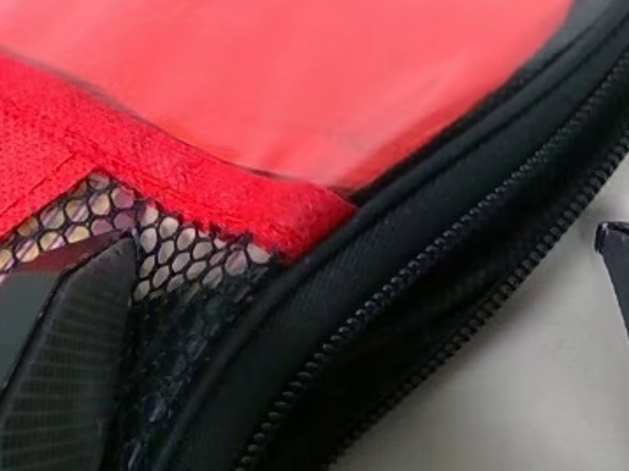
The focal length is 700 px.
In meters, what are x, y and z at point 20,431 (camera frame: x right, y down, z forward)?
(-0.027, 0.018, 0.063)

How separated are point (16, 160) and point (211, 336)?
0.045 m

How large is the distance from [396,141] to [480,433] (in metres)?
0.044

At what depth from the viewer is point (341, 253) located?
0.094m

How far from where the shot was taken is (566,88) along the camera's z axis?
101 mm

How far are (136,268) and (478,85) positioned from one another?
56 millimetres

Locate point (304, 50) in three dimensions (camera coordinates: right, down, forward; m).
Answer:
(-0.002, -0.030, 0.111)

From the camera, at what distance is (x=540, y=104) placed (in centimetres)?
10.0

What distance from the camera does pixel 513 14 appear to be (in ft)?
0.345

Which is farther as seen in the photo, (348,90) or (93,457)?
(348,90)

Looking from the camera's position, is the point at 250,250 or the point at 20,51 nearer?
the point at 250,250

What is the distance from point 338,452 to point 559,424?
0.032 m

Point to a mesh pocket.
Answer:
[197,320]

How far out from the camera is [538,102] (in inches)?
3.92

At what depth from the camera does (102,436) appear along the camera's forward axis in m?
0.080

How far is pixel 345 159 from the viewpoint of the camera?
0.329 ft

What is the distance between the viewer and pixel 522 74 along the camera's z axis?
0.100 m
